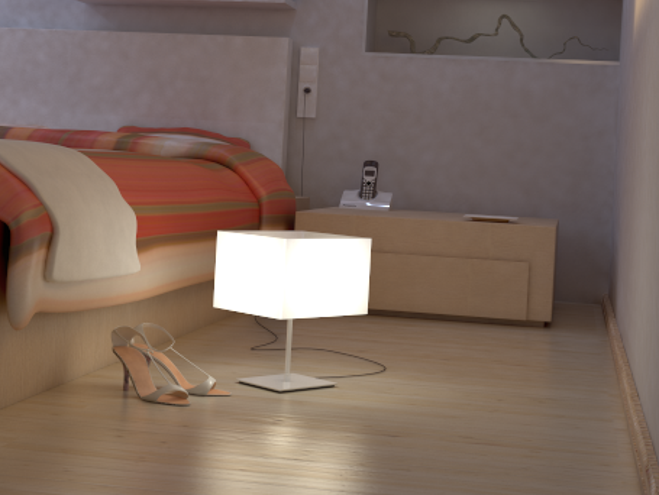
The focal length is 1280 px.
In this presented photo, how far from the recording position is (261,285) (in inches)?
107

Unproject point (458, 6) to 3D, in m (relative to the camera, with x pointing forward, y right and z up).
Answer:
(5.38, 0.55, 1.02)

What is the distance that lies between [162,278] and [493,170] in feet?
7.45

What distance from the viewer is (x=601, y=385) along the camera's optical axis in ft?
10.1

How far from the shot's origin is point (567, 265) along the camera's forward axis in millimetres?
5059

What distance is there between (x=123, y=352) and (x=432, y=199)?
263 cm

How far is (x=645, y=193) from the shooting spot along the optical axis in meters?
2.79

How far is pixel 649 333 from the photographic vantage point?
242 cm

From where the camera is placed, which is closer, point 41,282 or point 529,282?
point 41,282

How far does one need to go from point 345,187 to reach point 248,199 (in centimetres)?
123

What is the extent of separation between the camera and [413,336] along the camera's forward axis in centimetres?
379

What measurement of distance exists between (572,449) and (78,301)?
1023 millimetres

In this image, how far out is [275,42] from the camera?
16.8 feet

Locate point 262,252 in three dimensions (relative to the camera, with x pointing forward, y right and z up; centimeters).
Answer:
(272, -14, -1)

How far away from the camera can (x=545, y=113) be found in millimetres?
5042

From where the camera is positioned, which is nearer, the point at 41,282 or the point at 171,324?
the point at 41,282

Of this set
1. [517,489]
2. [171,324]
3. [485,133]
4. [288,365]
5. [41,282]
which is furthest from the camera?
[485,133]

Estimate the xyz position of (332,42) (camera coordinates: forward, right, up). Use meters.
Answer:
(5.19, 0.01, 0.83)

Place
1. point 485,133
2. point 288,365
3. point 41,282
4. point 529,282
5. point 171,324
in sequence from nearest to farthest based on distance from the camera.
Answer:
point 41,282
point 288,365
point 171,324
point 529,282
point 485,133

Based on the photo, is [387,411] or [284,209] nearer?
[387,411]

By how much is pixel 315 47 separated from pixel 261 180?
120 cm

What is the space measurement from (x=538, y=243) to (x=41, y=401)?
2.06 meters

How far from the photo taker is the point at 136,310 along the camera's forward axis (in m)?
3.16
